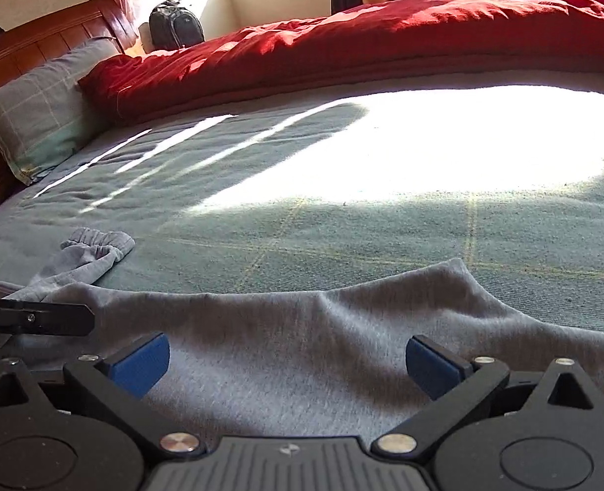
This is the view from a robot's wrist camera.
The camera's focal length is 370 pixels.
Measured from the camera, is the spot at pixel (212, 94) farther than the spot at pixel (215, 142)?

yep

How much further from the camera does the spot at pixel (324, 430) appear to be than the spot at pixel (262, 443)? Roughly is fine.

0.11 m behind.

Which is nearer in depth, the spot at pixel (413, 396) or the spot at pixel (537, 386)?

The closer one is the spot at pixel (537, 386).

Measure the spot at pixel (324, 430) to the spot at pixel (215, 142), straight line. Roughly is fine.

0.54 m or so.

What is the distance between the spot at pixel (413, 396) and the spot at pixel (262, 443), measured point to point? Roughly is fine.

Around 0.13 m, point to point.

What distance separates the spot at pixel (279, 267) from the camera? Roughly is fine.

It's about 0.28 m away.

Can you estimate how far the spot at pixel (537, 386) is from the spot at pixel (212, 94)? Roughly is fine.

Approximately 0.91 m.

